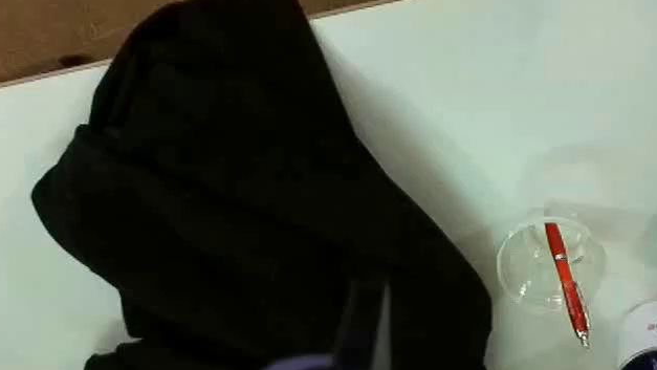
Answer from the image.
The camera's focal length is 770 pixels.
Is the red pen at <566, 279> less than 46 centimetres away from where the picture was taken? no
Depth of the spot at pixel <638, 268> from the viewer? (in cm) 68.8 centimetres
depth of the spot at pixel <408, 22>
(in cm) 66.8 centimetres
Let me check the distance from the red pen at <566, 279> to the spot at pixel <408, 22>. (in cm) 26.4 centimetres
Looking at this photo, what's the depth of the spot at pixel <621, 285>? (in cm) 70.0 centimetres
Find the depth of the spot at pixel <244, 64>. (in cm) 69.0 centimetres
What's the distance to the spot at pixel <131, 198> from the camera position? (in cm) 73.9 centimetres
